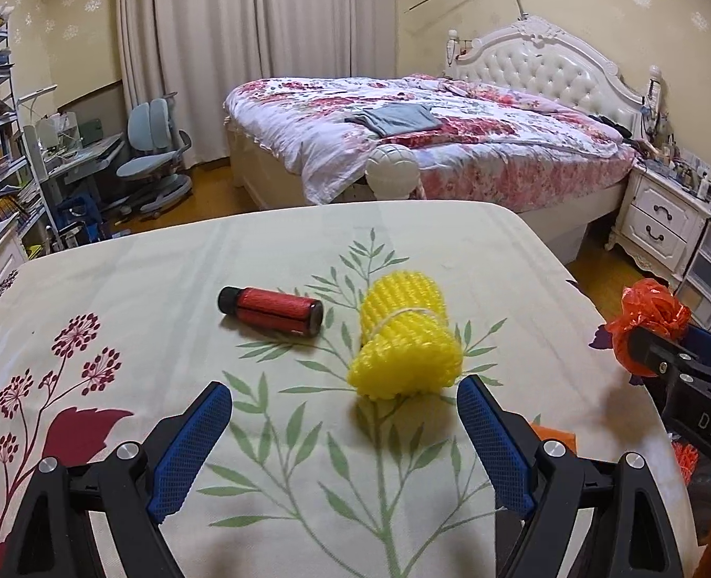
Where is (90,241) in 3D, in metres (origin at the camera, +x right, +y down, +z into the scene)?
(-1.353, -0.255, 1.226)

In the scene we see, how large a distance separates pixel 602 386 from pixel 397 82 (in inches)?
94.47

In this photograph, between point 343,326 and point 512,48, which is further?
point 512,48

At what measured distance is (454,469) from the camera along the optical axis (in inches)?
5.18

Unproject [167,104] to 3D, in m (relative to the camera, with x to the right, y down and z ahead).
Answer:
(-1.293, -1.308, 1.707)

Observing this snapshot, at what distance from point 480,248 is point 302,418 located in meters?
0.21

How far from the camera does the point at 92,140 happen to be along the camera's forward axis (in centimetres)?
174.2

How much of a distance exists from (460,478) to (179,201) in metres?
2.36

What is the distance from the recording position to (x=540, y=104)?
131.8 cm

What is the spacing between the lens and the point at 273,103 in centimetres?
107.0

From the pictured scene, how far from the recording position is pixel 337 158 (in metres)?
0.58

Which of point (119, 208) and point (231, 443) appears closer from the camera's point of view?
point (231, 443)

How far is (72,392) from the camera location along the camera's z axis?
154mm

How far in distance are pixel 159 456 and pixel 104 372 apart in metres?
0.17

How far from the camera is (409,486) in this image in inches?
4.99

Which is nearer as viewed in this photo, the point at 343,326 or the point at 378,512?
the point at 378,512

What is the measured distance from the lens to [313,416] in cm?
15.5

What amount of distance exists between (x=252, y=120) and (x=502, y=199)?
894mm

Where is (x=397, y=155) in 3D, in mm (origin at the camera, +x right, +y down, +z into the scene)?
(69, -214, 487)

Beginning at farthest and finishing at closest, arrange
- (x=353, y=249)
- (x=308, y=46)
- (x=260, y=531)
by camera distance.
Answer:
(x=308, y=46)
(x=353, y=249)
(x=260, y=531)

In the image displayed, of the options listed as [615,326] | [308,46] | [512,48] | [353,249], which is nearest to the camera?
[615,326]

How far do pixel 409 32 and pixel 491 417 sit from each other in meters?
3.62

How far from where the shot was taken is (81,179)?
1639mm
